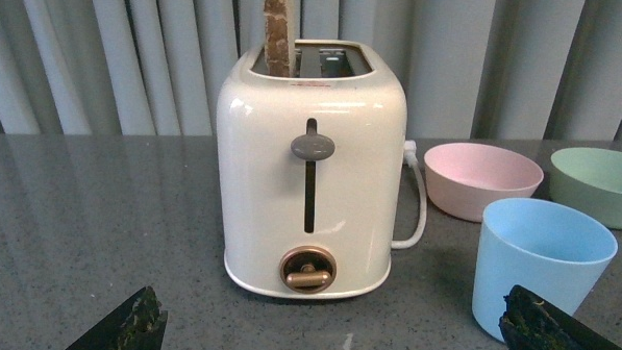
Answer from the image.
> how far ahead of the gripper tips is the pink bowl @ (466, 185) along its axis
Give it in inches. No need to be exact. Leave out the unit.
11
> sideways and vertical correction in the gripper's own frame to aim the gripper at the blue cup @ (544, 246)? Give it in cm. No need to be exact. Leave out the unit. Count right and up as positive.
(18, -11)
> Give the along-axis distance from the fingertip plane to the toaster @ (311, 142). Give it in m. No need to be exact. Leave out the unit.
0.13
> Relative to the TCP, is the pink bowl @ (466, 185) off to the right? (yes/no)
Yes.
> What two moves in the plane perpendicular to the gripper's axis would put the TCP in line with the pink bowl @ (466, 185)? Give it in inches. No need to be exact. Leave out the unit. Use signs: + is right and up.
(6, -4)
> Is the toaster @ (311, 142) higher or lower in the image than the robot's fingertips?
Higher.
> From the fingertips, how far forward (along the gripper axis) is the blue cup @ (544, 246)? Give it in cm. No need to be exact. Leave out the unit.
17
